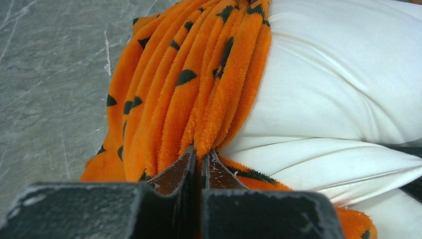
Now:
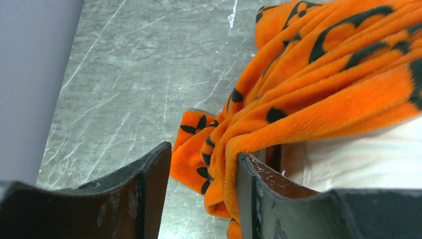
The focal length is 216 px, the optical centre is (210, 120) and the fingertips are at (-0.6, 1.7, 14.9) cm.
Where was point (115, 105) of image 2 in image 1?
[7, 183]
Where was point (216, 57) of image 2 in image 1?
[103, 104]
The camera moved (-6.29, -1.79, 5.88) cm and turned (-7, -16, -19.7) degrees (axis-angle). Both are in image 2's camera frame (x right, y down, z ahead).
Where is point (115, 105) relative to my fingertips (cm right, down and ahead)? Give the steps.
Same point in image 1: (7, 183)
Lens distortion: small, but the point shifts too little to triangulate reliably
Depth by eye ≈ 35.5 cm
Right of the camera ≈ -15.8 cm
Down from the camera ≈ -2.5 cm
From the fingertips = (right, down, depth) - fingertips = (-15.8, -2.5, 35.5) - (-0.6, 1.7, 14.9) = (-15.2, -4.2, 20.6) cm
If I closed now, would that point be between the fingertips? no
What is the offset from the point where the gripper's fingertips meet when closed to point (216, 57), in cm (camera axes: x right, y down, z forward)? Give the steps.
Same point in image 1: (103, 104)
Lens distortion: small
With the camera's turn undone = (103, 104) rotated by (7, 16, 19.7) degrees = (183, 57)
Parallax in x = 183 - 216 = -33 px
Pixels from centre = 183 - 210 = -27 px
Depth = (focal length * move right - pixels from centre * move ahead) / parallax = (216 * (-6.29) - (-27) * 5.88) / (-33) = (-1358.64 - (-158.76)) / (-33) = -1199.88 / (-33) = 36.4 cm
Right of the camera ≈ 1.0 cm
Down from the camera ≈ -10.8 cm
From the fingertips = (right, down, depth) - fingertips = (1.0, -10.8, 36.4) - (-0.6, 1.7, 14.9) = (1.6, -12.5, 21.5) cm
If I closed now, would that point be between the fingertips? no
